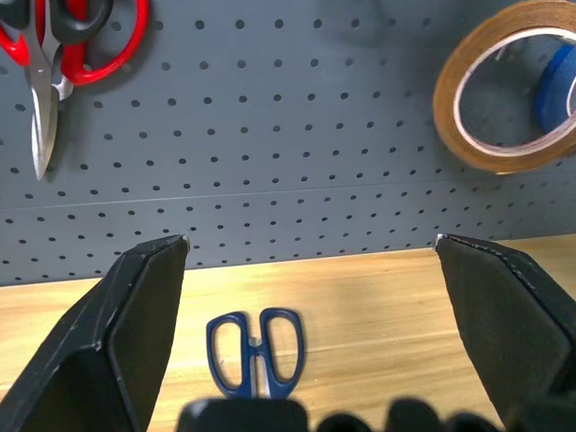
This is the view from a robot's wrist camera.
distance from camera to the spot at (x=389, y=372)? About 30.4 cm
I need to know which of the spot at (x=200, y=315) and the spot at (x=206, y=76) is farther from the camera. The spot at (x=200, y=315)
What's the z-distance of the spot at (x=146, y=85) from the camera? About 23.8 cm
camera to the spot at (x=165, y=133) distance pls About 26.4 cm
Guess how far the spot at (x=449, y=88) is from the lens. About 24.5 cm
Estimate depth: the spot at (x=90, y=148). About 26.3 cm
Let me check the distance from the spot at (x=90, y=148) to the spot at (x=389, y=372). About 29.0 cm
